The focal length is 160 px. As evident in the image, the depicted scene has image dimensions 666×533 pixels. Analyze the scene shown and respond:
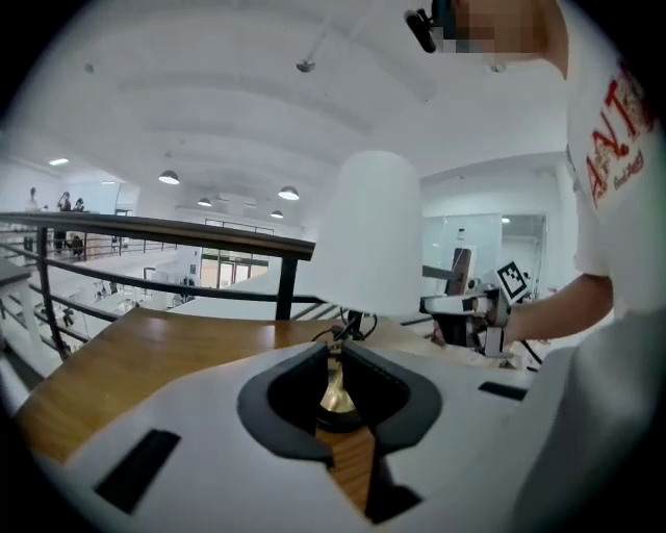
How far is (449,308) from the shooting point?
206 mm

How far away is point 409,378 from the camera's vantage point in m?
0.058

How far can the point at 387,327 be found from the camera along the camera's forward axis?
58.5 cm

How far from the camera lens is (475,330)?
0.705 feet
